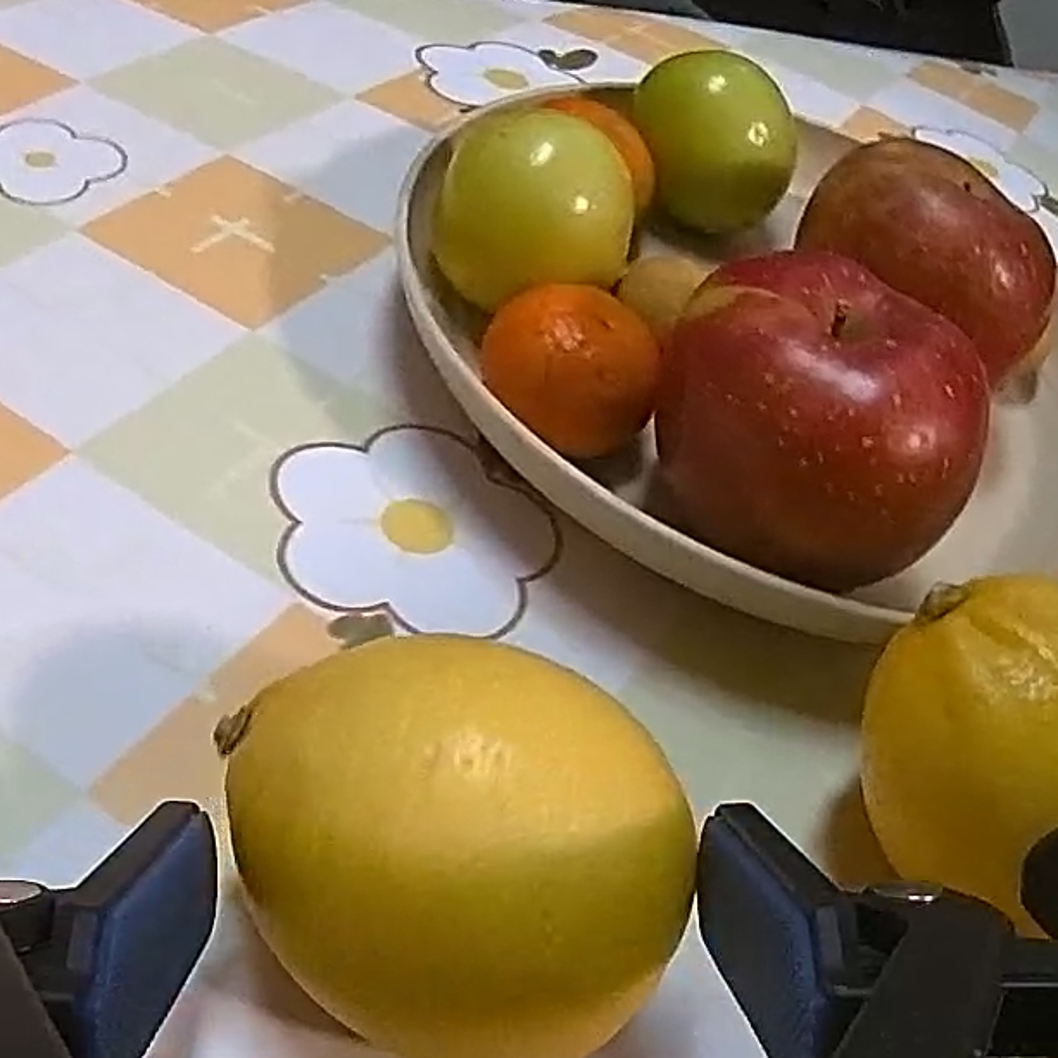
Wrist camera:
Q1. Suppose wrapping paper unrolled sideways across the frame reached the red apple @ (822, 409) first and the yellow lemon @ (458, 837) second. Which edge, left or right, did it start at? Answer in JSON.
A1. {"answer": "right"}

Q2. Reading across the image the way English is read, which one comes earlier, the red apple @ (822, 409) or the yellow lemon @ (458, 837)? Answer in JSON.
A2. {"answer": "the yellow lemon"}

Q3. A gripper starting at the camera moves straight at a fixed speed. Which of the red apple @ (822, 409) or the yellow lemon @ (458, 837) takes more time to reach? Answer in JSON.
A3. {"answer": "the red apple"}

